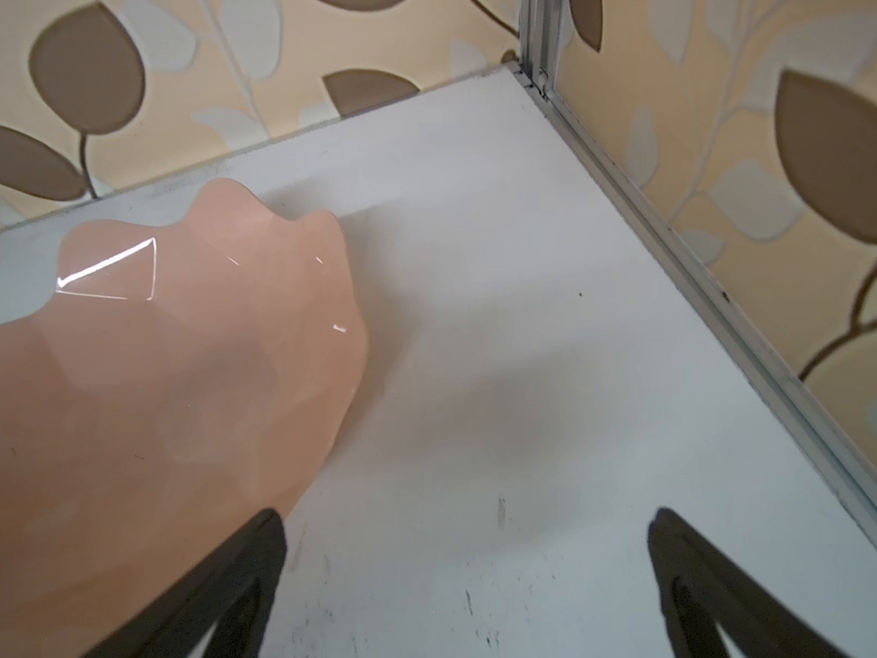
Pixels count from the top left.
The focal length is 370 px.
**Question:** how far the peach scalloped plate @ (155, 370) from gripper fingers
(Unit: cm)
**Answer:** 27.7

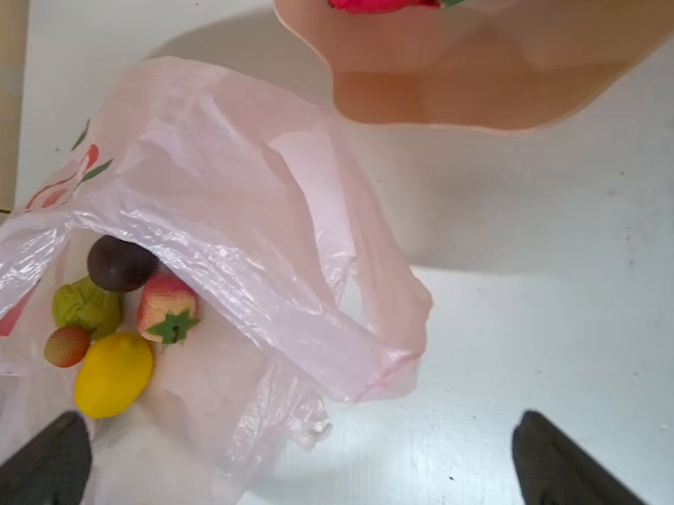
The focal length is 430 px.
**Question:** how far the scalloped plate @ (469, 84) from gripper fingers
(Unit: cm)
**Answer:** 20.0

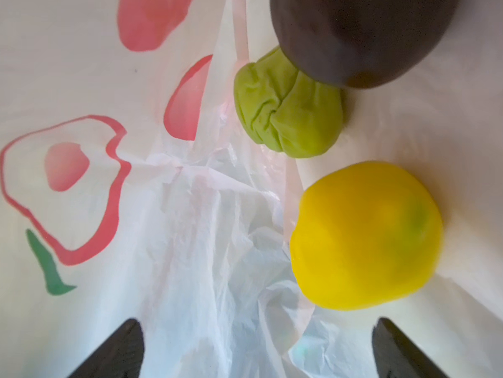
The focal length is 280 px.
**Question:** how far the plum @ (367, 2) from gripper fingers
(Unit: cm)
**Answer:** 10.3

